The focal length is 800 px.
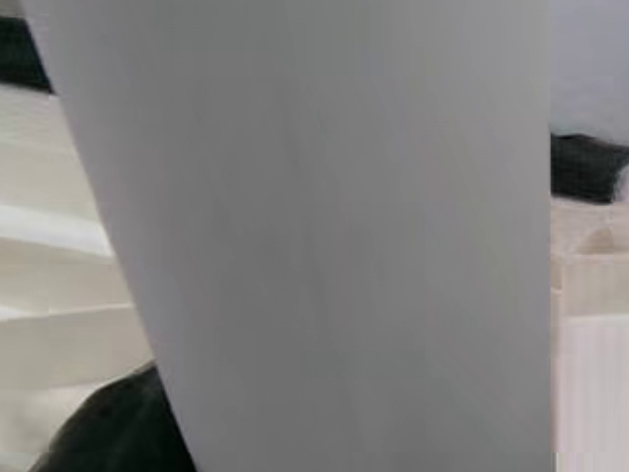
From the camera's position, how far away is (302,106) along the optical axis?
56 millimetres

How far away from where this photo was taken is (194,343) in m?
0.065

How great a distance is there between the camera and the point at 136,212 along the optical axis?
0.205ft

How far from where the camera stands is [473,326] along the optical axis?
0.193 feet

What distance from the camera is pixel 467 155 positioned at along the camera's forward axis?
2.20 inches

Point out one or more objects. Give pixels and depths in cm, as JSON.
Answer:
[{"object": "leg", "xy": [367, 220], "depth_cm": 5.6}]

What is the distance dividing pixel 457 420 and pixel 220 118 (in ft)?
0.096

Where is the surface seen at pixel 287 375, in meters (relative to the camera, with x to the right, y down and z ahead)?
(-0.002, 0.011, 0.061)

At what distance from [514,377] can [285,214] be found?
23mm

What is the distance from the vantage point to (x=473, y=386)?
0.061 meters

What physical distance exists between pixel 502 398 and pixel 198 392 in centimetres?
2.6

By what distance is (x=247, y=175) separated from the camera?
0.057 m

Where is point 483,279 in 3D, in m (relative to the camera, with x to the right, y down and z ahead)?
(0.013, 0.003, 0.058)

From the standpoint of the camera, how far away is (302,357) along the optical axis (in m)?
0.060
